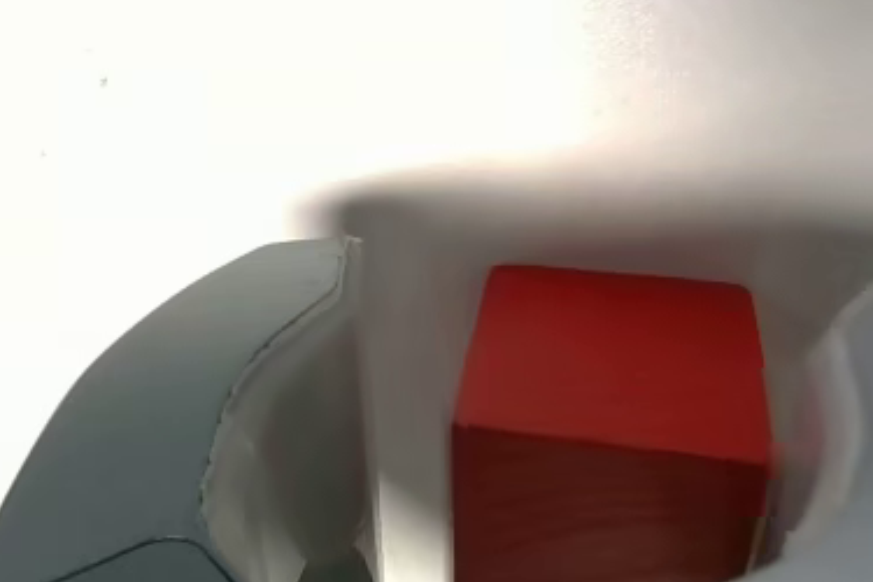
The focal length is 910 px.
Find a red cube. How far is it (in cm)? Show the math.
Pixel: (613, 417)
Edges: (452, 430), (770, 456)
Size in pixels = sqrt((770 - 452)^2 + (456 - 430)^2) = 319 px
Actual size ≈ 3.6 cm
Distance = focal length * actual size / size in pixels = 910 * 3.6 / 319 = 10.3 cm
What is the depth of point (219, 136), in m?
0.147
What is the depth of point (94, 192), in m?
0.160
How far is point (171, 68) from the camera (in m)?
0.142
